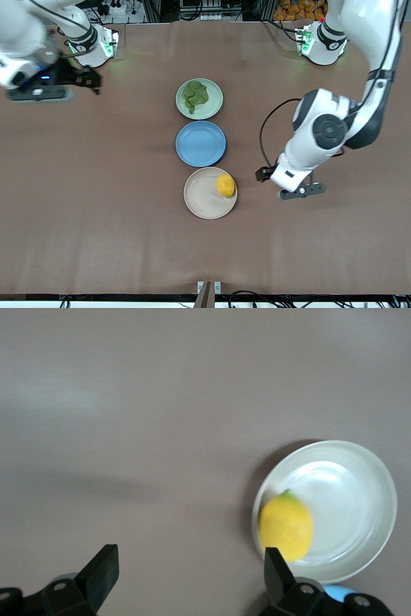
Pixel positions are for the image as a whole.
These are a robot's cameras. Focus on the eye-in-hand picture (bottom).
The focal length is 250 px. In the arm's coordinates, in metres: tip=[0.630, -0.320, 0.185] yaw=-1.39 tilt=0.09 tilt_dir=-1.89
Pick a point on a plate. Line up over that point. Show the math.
Plate: pixel (347, 500)
Spot straight below the gripper: (189, 493)
Error right in the image ≈ 0.225 m
Error up in the image ≈ -0.020 m
Image right, in the arm's axes = (cos(yaw), sin(yaw)) = (cos(-1.39), sin(-1.39)) = (0.180, -0.984)
Image up, in the arm's axes = (-sin(yaw), cos(yaw)) = (0.984, 0.180)
Move = error right × image right + error up × image up = 0.225 × (0.180, -0.984) + (-0.020) × (0.984, 0.180) = (0.021, -0.225) m
Goal = tip + move = (0.630, -0.320) + (0.021, -0.225) = (0.651, -0.545) m
Length of the move = √(0.021² + (-0.225)²) = 0.226 m
Lined up before the move (within 0.02 m)? 0.226 ≥ 0.02, so no
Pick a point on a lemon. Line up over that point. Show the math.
Lemon: pixel (285, 525)
Spot straight below the gripper: (189, 493)
Error right in the image ≈ 0.117 m
Error up in the image ≈ -0.034 m
Image right, in the arm's axes = (cos(yaw), sin(yaw)) = (cos(-1.39), sin(-1.39)) = (0.180, -0.984)
Image up, in the arm's axes = (-sin(yaw), cos(yaw)) = (0.984, 0.180)
Move = error right × image right + error up × image up = 0.117 × (0.180, -0.984) + (-0.034) × (0.984, 0.180) = (-0.012, -0.121) m
Goal = tip + move = (0.630, -0.320) + (-0.012, -0.121) = (0.618, -0.441) m
Length of the move = √((-0.012)² + (-0.121)²) = 0.122 m
Lined up before the move (within 0.02 m)? 0.122 ≥ 0.02, so no
